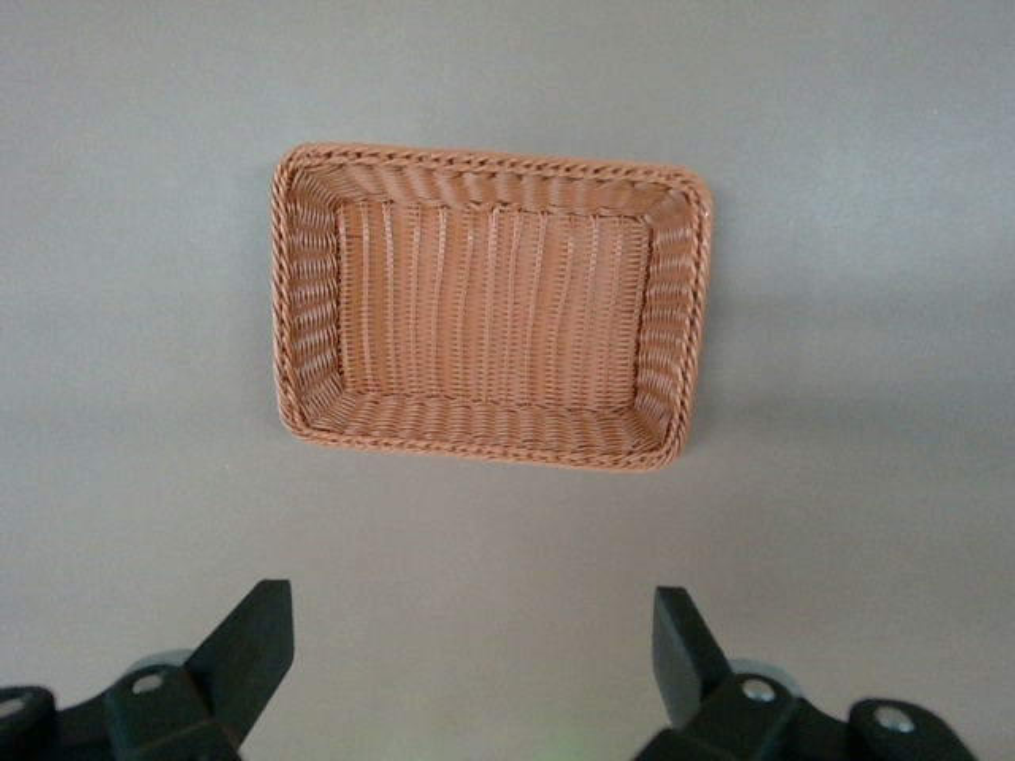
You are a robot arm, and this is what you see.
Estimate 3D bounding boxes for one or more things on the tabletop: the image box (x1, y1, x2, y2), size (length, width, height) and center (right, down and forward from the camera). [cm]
- brown wicker basket: [271, 144, 710, 471], [34.3, 24.4, 6.1], [-1.7, -6.1, 52.4] cm

